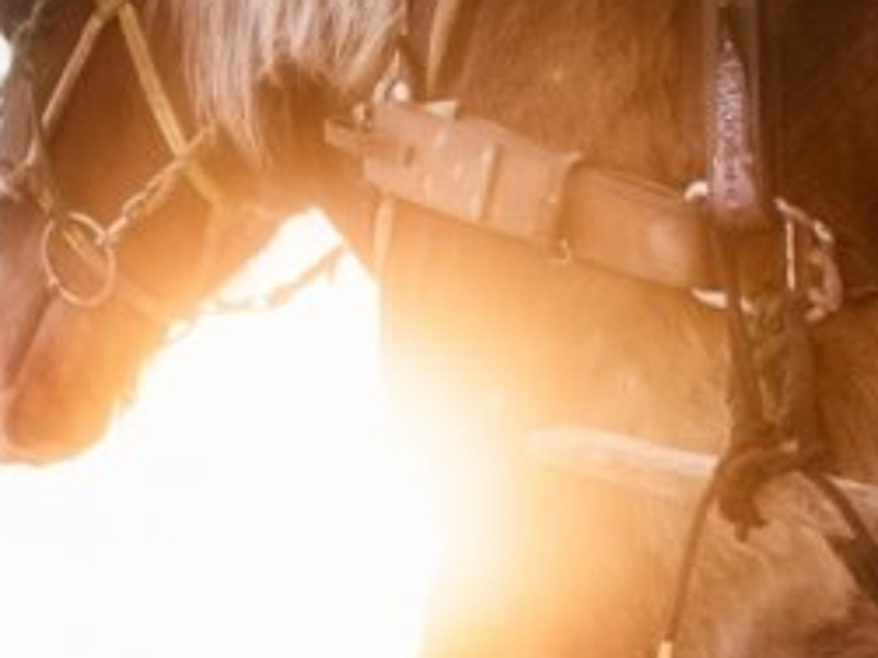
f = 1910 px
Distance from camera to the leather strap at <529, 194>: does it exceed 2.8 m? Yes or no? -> no
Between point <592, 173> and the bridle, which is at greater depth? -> bridle
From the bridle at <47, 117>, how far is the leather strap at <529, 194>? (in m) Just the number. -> 0.69
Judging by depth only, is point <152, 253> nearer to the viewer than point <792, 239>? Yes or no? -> no
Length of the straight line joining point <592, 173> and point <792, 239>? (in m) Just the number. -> 0.18
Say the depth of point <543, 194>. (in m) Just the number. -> 1.55
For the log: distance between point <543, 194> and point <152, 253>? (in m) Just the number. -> 0.65
